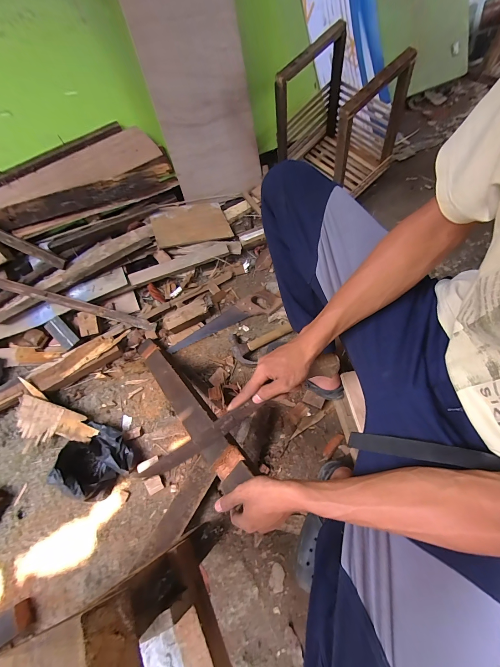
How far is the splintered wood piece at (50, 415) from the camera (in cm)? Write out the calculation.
Edges: (21, 384), (97, 431)
Real size: about 25.4 cm
Size in the image = sqrt((97 - 21)^2 + (431 - 384)^2) = 89 px
Focal length: about 270 px
Distance from the camera = focal length * real size / size in the image = 270 * 25.4 / 89 = 77.1 cm
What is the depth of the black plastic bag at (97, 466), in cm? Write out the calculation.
Edges: (122, 431), (62, 491)
Real size: about 21.7 cm
Size in the image = sqrt((122 - 62)^2 + (491 - 431)^2) = 85 px
Distance from the camera = focal length * real size / size in the image = 270 * 21.7 / 85 = 68.9 cm
